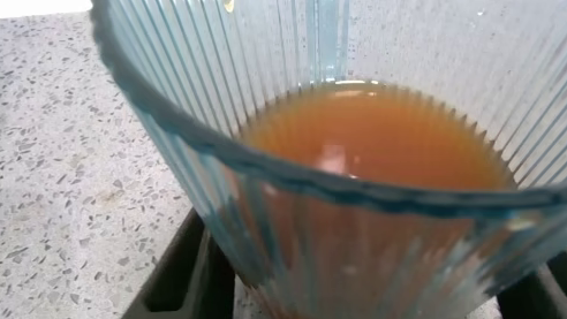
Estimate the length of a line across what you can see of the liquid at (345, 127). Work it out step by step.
Physical span ≈ 7.0 cm
Opposite edges: (262, 113), (491, 152)
Apparent span = √((491 − 262)² + (152 − 113)²) = 232 px
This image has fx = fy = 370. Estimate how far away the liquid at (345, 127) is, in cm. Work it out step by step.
Distance from the camera = focal length × physical span / apparent span = 370 × 7.0 / 232 = 11.2 cm
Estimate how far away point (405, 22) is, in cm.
11.5
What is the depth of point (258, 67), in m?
0.107
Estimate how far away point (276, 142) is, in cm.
11.0
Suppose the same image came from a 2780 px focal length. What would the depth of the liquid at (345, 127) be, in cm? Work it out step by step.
Distance from the camera = focal length × physical span / apparent span = 2780 × 7.0 / 232 = 83.9 cm
